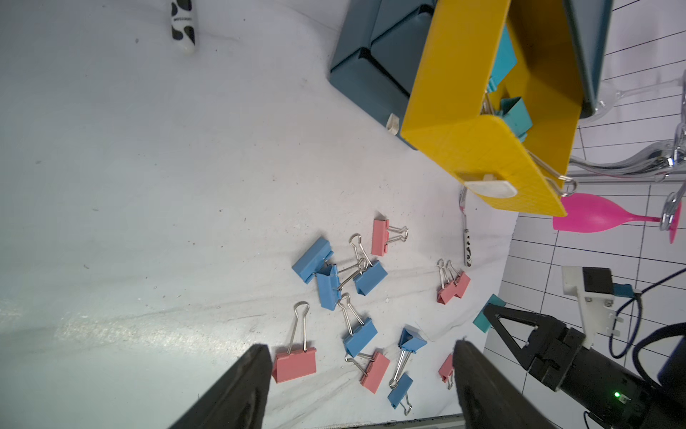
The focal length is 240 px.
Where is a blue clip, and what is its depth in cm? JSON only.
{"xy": [311, 264], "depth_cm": 29.4}
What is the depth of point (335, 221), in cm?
32.5
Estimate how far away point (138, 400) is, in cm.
21.1
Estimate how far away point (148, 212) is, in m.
0.204
